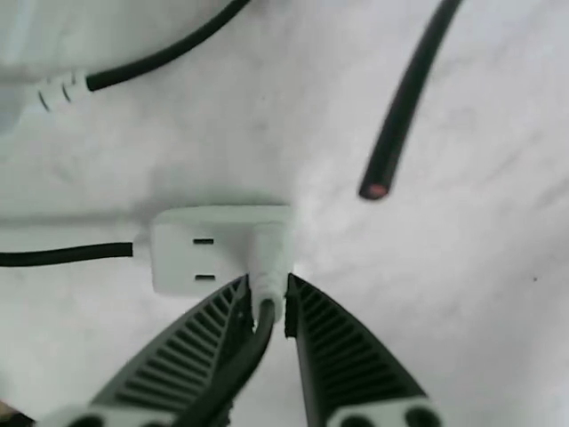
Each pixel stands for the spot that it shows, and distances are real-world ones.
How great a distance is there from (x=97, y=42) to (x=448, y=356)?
17.0cm

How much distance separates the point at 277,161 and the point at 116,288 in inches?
3.20

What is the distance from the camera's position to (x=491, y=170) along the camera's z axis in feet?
0.426

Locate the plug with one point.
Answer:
(269, 258)

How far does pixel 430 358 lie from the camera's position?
0.547ft

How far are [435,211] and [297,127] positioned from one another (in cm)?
5.5

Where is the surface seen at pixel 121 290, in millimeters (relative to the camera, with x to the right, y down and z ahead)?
(-62, 30, 155)

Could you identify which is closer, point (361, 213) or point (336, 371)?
point (336, 371)

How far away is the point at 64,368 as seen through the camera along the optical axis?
6.86 inches

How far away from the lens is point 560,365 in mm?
166

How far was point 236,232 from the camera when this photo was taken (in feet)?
0.411

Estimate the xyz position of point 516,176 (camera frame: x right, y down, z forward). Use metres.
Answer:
(0.075, -0.011, 0.131)

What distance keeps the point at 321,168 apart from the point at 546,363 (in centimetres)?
12.8

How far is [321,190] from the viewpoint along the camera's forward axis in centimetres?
13.4

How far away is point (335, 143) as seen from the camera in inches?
4.99

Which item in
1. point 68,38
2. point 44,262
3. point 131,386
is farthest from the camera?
point 44,262

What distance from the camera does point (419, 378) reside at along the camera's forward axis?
0.172m

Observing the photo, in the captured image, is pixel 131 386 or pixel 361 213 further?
pixel 361 213
